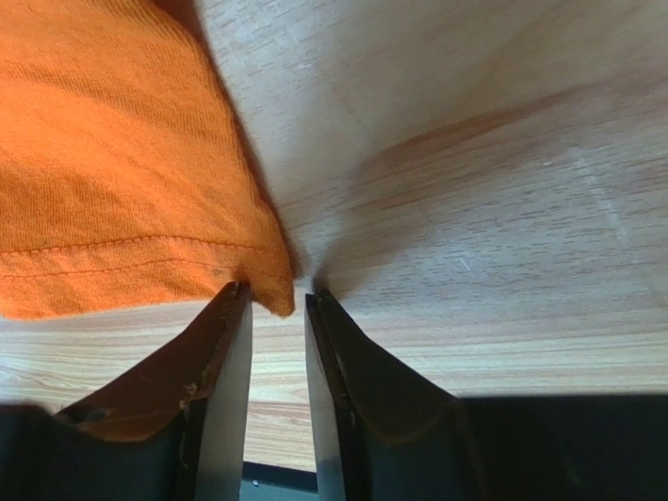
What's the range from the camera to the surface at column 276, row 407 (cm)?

Looks like 22.6 cm.

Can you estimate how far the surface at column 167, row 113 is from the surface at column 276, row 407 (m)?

That's roughly 0.144 m.

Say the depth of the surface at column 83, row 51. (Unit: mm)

I'd say 99 mm.

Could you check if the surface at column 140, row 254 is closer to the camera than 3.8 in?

No

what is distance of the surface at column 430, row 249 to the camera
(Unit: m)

It's 0.122 m away.

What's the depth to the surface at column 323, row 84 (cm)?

The camera is 9.6 cm from the surface at column 323, row 84.

